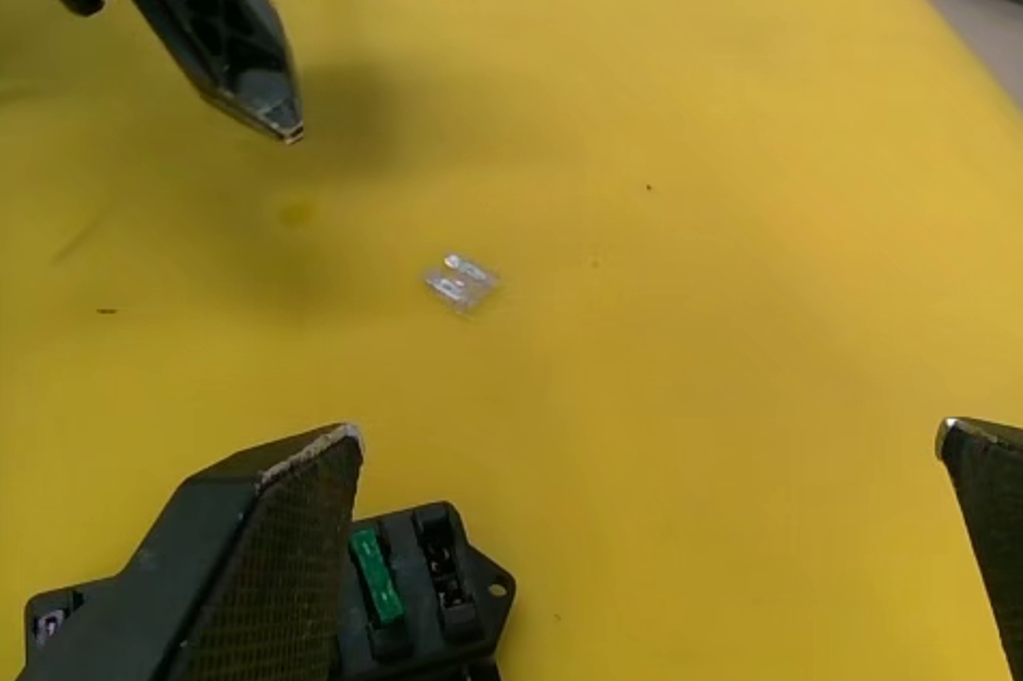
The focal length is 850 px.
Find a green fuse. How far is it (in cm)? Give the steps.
Location: (366, 548)
Opposite edges: (359, 531), (392, 621)
Span in pixels = sqrt((392 - 359)**2 + (621 - 531)**2) = 96 px
True span ~ 2.0 cm
Distance from the camera = focal length * true span / span in pixels = 850 * 2.0 / 96 = 17.7 cm
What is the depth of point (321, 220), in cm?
25.8
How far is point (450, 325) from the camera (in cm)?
24.6
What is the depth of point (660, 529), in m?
0.22
